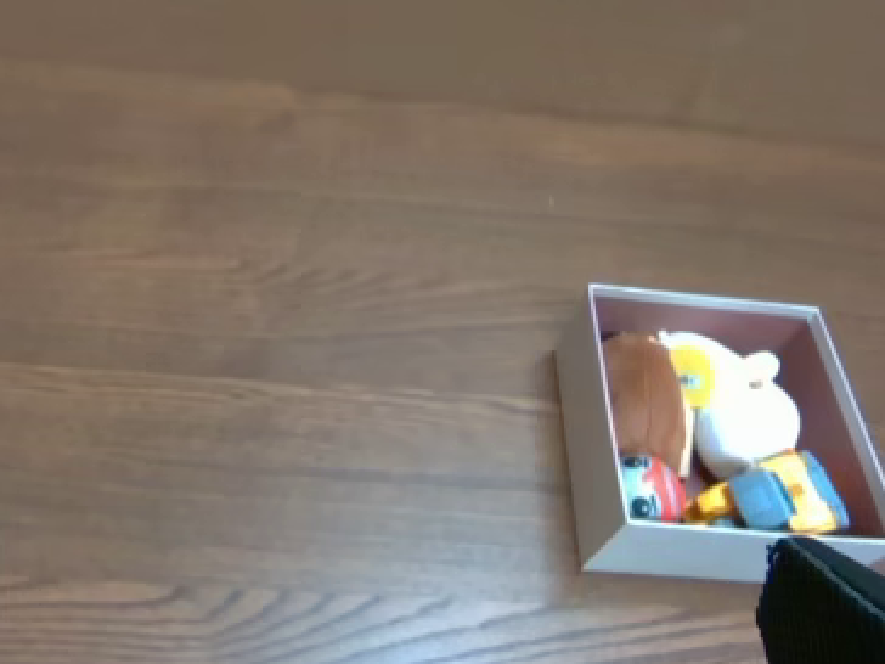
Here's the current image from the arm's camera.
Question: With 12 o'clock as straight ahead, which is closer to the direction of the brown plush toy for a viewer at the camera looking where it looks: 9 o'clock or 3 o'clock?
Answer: 3 o'clock

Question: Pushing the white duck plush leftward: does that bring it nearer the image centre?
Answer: yes

